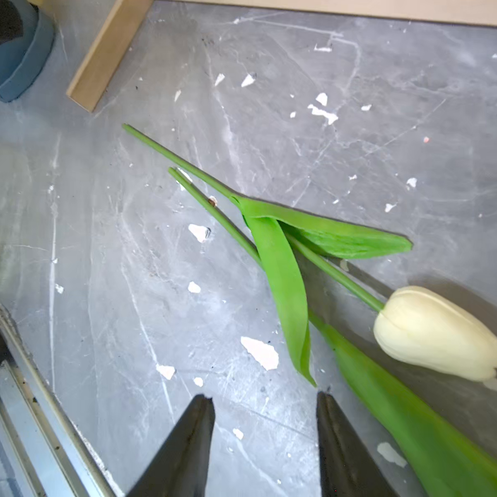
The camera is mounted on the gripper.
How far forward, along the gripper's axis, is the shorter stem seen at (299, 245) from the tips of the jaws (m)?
0.084

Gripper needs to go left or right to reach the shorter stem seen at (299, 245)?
right

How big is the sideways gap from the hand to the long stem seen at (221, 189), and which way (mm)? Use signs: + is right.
-26

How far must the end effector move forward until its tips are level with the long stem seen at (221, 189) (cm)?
13.4

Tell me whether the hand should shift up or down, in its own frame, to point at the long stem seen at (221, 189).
up

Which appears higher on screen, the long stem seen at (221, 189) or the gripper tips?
the long stem seen at (221, 189)

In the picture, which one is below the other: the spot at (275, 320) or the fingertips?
the fingertips

